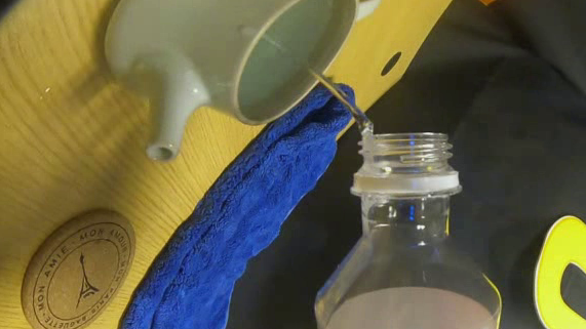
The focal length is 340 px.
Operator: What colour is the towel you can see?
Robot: Deep blue.
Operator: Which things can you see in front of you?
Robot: I can see a teapot, a clear bottle, a towel, a round coaster and part of a yellow object on the right.
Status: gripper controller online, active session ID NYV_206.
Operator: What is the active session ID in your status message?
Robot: NYV_206
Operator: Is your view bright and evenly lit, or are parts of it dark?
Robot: Parts of it are dark, especially the background on the right.
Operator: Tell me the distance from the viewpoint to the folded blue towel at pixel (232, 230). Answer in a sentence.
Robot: It's roughly 0.298 m from the lens.
